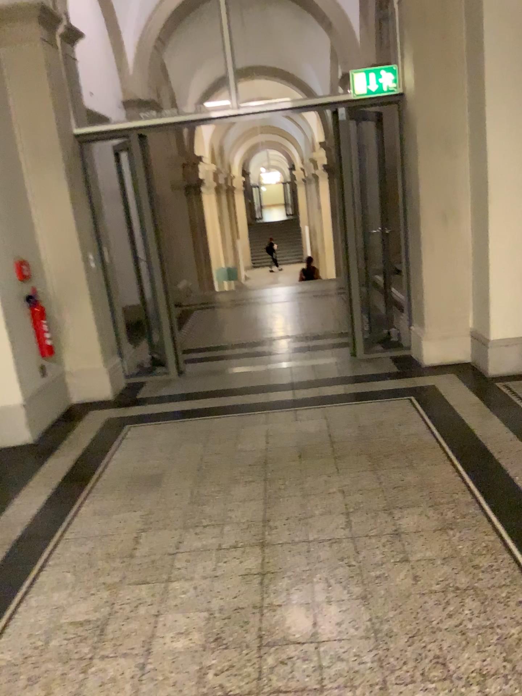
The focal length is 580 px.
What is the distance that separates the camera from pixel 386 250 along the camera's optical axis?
16.3 ft

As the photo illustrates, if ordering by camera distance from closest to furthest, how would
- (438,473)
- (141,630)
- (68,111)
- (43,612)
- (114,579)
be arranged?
(141,630)
(43,612)
(114,579)
(438,473)
(68,111)

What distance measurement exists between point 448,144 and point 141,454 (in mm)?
3161

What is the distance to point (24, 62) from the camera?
4242 mm

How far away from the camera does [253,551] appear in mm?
2559

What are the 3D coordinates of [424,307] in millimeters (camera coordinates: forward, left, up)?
(4691, -1332, 268)

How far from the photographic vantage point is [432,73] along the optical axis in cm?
428

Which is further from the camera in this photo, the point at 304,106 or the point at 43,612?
the point at 304,106

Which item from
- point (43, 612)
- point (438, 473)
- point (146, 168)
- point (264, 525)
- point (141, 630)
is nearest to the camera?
point (141, 630)

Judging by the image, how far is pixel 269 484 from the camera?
124 inches

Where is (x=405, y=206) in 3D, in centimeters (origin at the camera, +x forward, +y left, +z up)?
(472, -118, 109)

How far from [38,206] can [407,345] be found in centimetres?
319

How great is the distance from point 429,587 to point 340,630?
1.36 feet

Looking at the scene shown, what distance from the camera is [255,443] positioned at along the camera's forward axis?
147 inches

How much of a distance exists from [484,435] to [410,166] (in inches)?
89.4

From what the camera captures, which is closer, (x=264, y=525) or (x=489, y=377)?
(x=264, y=525)

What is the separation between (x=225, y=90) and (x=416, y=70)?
4.91ft

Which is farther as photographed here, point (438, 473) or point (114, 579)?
point (438, 473)

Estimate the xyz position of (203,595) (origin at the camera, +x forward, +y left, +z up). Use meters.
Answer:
(2.31, 0.22, -1.02)

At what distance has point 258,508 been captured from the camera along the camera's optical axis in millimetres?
2918

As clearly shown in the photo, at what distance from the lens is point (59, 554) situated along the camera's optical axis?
2707 millimetres

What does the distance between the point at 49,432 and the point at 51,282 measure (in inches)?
47.3

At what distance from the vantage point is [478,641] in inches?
76.3
